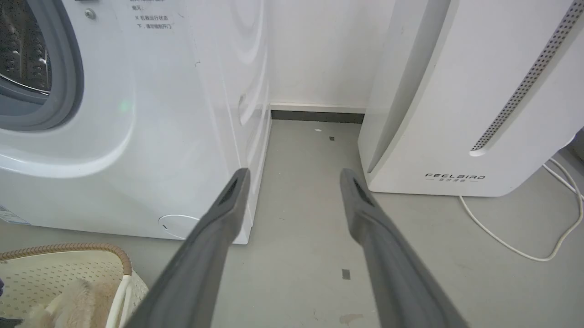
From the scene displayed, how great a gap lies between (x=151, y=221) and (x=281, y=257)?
281mm

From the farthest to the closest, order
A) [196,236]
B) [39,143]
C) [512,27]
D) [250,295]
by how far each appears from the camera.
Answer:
[250,295] > [39,143] > [512,27] > [196,236]

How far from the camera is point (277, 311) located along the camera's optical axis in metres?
0.432

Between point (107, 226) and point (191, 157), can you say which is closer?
point (191, 157)

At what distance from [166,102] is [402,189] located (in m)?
0.576

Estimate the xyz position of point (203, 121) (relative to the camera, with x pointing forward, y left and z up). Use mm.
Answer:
(256, 101, 49)

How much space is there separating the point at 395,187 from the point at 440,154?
146 millimetres

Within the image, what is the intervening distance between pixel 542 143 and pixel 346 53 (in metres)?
0.523

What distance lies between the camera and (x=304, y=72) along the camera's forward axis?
0.744 m

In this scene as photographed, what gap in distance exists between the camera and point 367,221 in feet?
0.274

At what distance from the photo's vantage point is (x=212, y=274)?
0.067 meters

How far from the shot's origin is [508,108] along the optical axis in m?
0.392

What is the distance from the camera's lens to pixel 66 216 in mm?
456

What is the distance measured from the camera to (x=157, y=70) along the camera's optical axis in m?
0.214

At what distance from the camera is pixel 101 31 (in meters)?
0.209

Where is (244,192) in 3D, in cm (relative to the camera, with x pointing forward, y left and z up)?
(10.0, 2.1, -1.2)

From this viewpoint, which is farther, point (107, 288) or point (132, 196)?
point (132, 196)

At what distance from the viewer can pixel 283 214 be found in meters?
0.582

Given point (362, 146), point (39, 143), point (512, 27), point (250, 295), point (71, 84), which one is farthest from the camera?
point (362, 146)

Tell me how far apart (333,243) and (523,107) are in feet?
1.483

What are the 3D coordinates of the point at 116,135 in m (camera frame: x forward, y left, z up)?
(0.303, 0.242, 0.040)

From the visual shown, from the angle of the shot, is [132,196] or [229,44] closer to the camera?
[229,44]

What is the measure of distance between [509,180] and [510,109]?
0.246m
